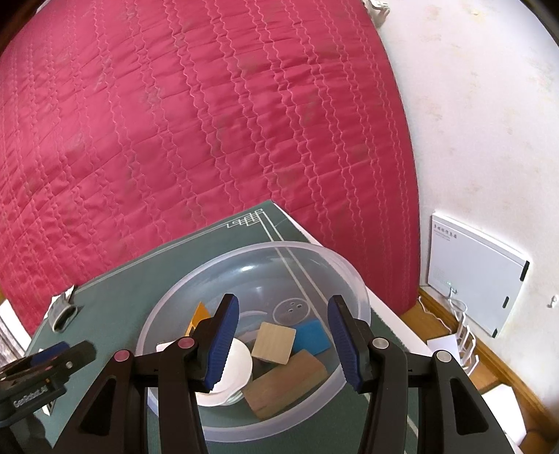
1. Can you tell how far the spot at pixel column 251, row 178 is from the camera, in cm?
52.8 centimeters from the camera.
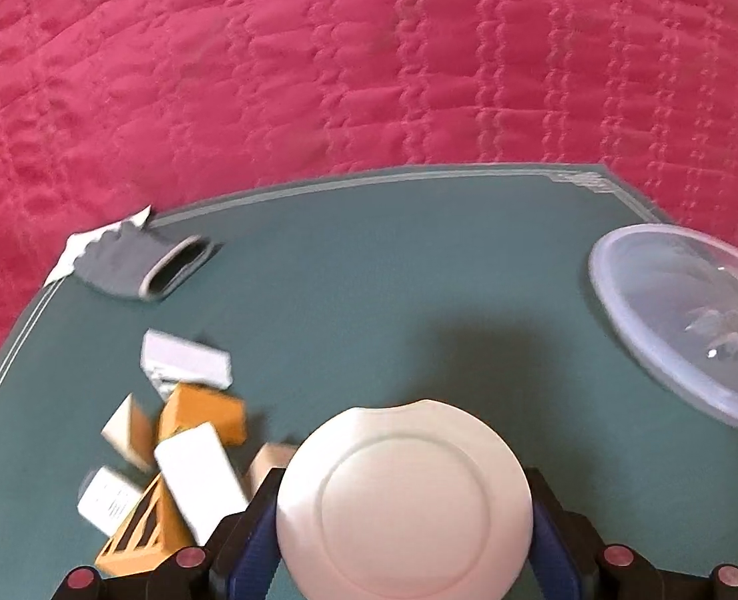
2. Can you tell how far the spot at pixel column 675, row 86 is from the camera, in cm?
45.1 centimeters from the camera.
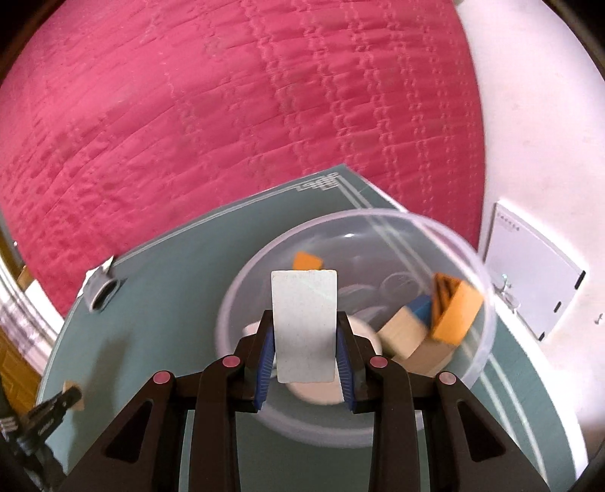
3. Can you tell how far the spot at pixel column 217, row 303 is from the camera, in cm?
25.6 centimeters from the camera.
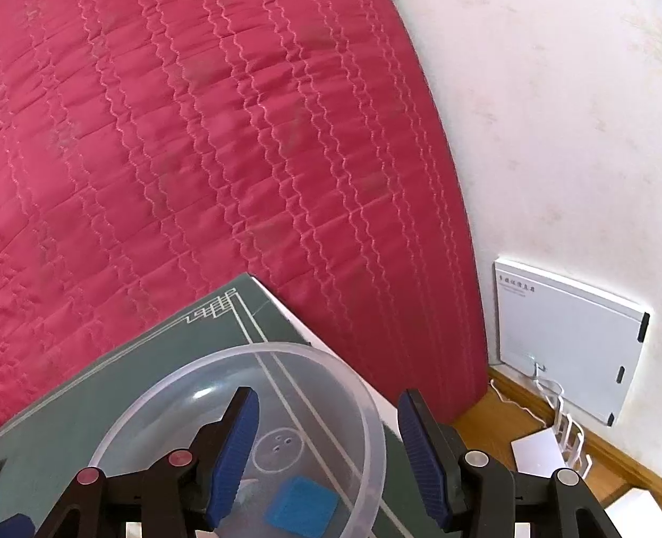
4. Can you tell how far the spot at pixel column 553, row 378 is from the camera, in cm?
64.7 centimeters from the camera.
